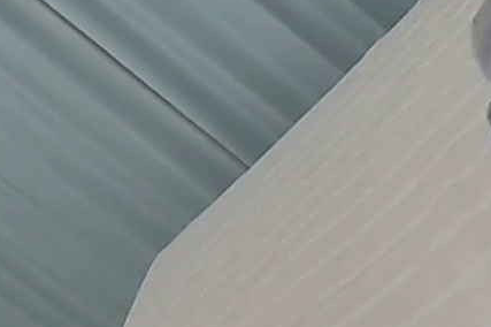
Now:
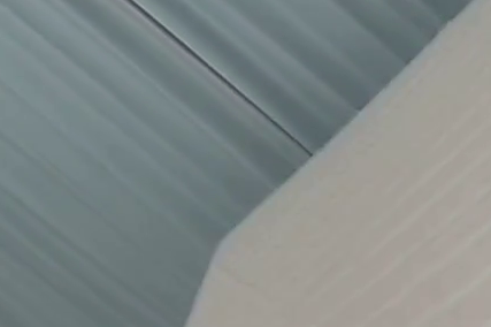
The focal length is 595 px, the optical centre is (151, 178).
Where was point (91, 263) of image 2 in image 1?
[39, 271]
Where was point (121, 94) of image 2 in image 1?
[58, 108]
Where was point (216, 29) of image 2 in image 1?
[149, 42]
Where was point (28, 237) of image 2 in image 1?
out of view
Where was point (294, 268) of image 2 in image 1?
[201, 311]
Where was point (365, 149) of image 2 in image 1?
[282, 181]
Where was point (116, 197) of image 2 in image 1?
[59, 208]
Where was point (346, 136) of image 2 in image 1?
[272, 160]
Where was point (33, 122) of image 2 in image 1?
out of view
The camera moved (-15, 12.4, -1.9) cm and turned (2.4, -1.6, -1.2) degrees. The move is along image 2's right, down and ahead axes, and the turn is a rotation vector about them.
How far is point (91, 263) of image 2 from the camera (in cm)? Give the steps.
Match in image 1: (39, 271)
Lens distortion: small
With the camera's turn undone = (39, 271) rotated by (-2.4, 1.6, 1.2) degrees = (53, 294)
Shift in x = 53 - 91 = -38 px
Pixels from centre = 53 - 151 = -98 px
Depth = (focal length · move right - pixels from centre · move ahead) / shift = (595 · (-15) - (-98) · (-1.9)) / (-38) = (-8925 - 186.2) / (-38) = -9111.2 / (-38) = 239.8 cm
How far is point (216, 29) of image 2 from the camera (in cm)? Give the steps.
Match in image 1: (149, 42)
Lens distortion: small
With the camera's turn undone = (149, 42) rotated by (-2.4, 1.6, 1.2) degrees = (168, 68)
Shift in x = 168 - 216 = -48 px
Pixels from centre = 168 - 151 = 17 px
Depth = (focal length · move right - pixels from centre · move ahead) / shift = (595 · (-15) - 17 · (-1.9)) / (-48) = (-8925 - (-32.3)) / (-48) = -8892.7 / (-48) = 185.3 cm
